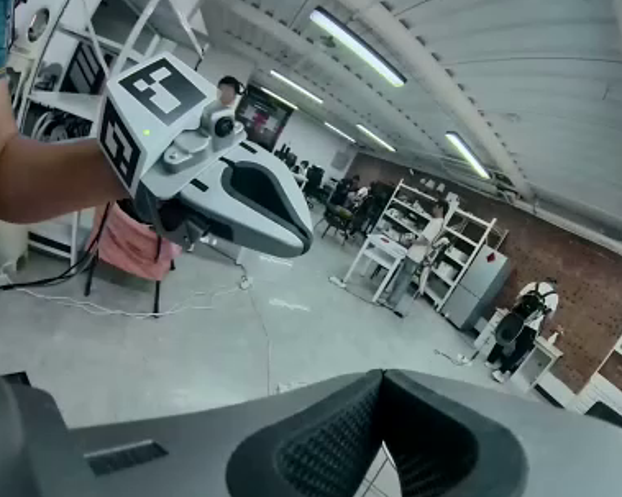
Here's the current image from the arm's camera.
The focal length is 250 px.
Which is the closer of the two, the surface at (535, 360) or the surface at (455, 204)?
Comparing how far the surface at (535, 360) and the surface at (455, 204) are from the camera, the nearer is the surface at (535, 360).

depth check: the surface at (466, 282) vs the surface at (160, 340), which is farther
Of the surface at (466, 282) and the surface at (160, 340), the more distant from the viewpoint is the surface at (466, 282).

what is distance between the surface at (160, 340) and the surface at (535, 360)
The surface at (535, 360) lies at a distance from the surface at (160, 340) of about 5.50 m.

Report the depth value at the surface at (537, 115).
The camera is separated from the surface at (537, 115) by 2.00 m.

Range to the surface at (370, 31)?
The surface at (370, 31) appears at a camera distance of 2.73 m.

